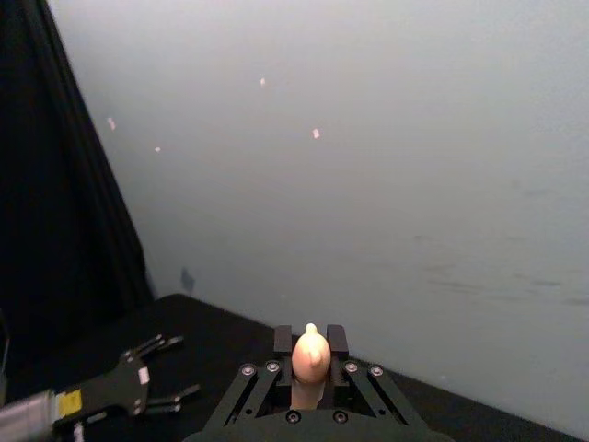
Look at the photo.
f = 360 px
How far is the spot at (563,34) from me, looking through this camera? 0.293 meters.
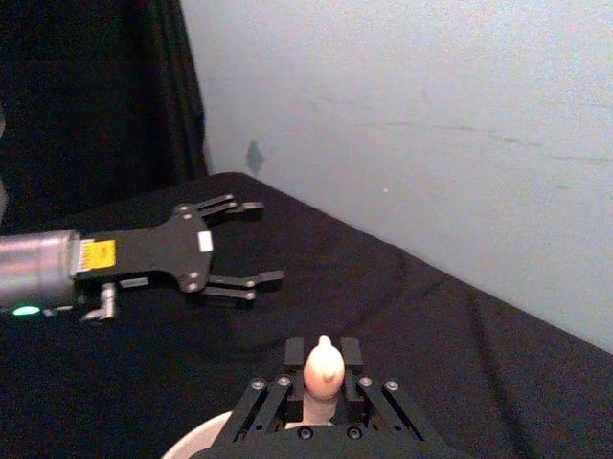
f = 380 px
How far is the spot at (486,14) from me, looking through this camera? 0.341 meters.
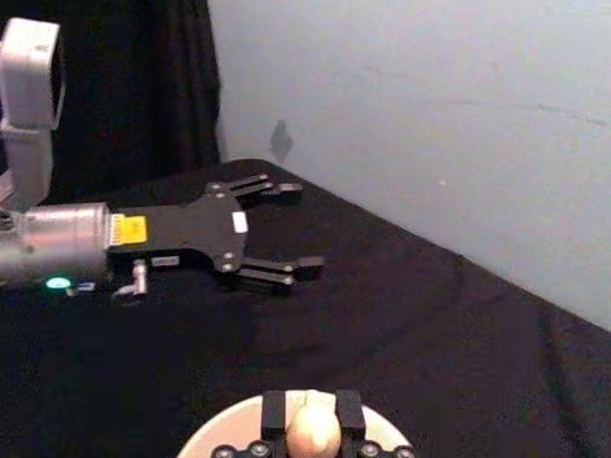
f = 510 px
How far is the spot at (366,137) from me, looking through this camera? 0.660 meters.
